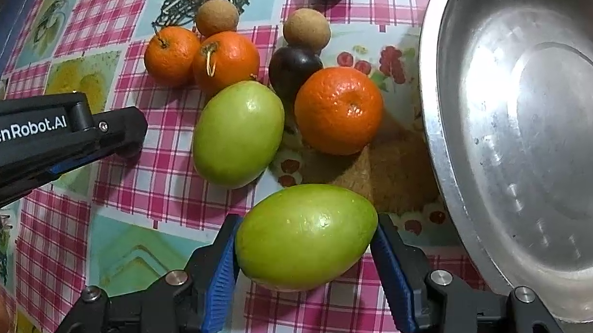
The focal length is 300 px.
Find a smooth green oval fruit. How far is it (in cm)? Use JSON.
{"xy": [307, 239], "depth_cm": 9.2}
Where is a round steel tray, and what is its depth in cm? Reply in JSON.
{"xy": [452, 83], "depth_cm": 13.5}
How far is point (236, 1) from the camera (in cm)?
18.2
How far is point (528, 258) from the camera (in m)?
0.115
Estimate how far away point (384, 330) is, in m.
0.121
